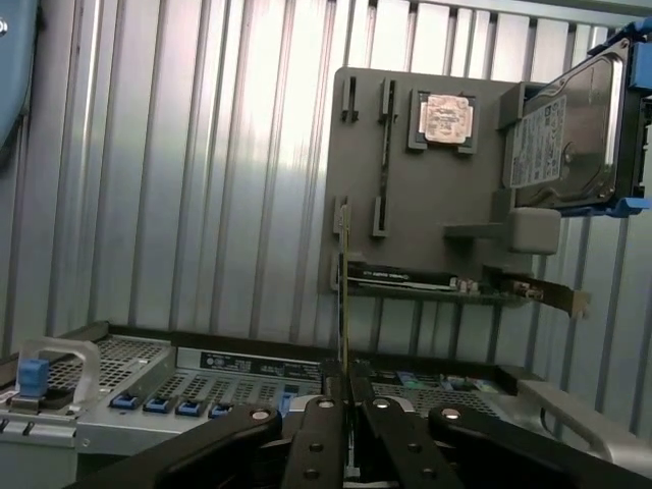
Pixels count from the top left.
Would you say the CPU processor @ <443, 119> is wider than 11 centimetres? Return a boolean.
false
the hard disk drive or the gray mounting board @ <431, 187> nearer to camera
the hard disk drive
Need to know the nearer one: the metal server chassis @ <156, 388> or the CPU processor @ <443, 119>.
the metal server chassis
